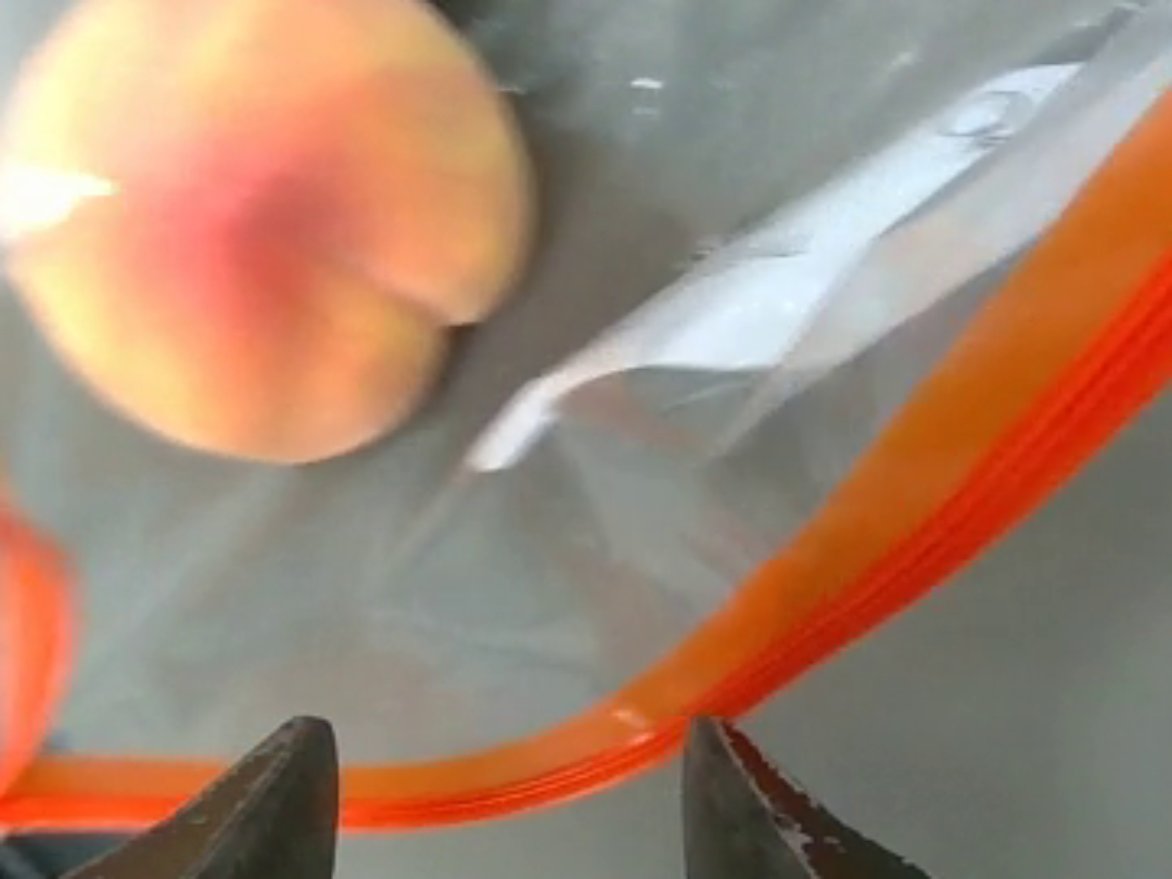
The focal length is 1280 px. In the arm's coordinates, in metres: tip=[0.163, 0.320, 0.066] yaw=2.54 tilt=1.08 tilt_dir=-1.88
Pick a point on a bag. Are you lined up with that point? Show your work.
Bag: at (704, 502)
Where the gripper would land, going straight down: (647, 744)
Offset right in the picture ≈ 0.005 m
Offset up in the picture ≈ 0.037 m
Picture right, in the arm's axes = (cos(yaw), sin(yaw)) = (cos(2.54), sin(2.54)) = (-0.824, 0.566)
Picture up, in the arm's axes = (-sin(yaw), cos(yaw)) = (-0.566, -0.824)
Move = offset right × picture right + offset up × picture up = 0.005 × (-0.824, 0.566) + 0.037 × (-0.566, -0.824) = (-0.025, -0.028) m
Target = tip + move = (0.163, 0.320) + (-0.025, -0.028) = (0.138, 0.292) m
Length of the move = √((-0.025)² + (-0.028)²) = 0.038 m
Lined up (within 0.02 m)? 0.038 ≥ 0.02, so no
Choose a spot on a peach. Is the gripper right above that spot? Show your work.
Peach: at (262, 183)
Where the gripper would land, going straight down: (647, 744)
Offset right in the picture ≈ -0.042 m
Offset up in the picture ≈ 0.079 m
Picture right, in the arm's axes = (cos(yaw), sin(yaw)) = (cos(2.54), sin(2.54)) = (-0.824, 0.566)
Picture up, in the arm's axes = (-sin(yaw), cos(yaw)) = (-0.566, -0.824)
Move = offset right × picture right + offset up × picture up = -0.042 × (-0.824, 0.566) + 0.079 × (-0.566, -0.824) = (-0.010, -0.089) m
Target = tip + move = (0.163, 0.320) + (-0.010, -0.089) = (0.153, 0.231) m
Length of the move = √((-0.010)² + (-0.089)²) = 0.090 m
Lined up (within 0.02 m)? 0.090 ≥ 0.02, so no
